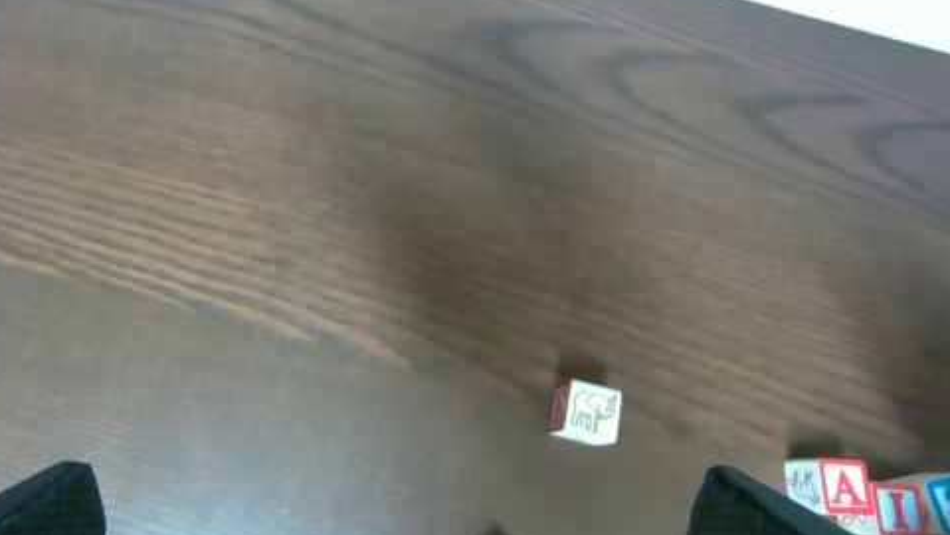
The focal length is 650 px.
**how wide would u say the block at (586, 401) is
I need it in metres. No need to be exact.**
I'd put it at 0.04 m.

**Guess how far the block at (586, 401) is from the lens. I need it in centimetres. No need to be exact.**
About 36 cm from the camera.

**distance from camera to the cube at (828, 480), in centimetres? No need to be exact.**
Roughly 36 cm.

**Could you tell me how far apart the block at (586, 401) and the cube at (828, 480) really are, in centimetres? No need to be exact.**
Looks like 14 cm.

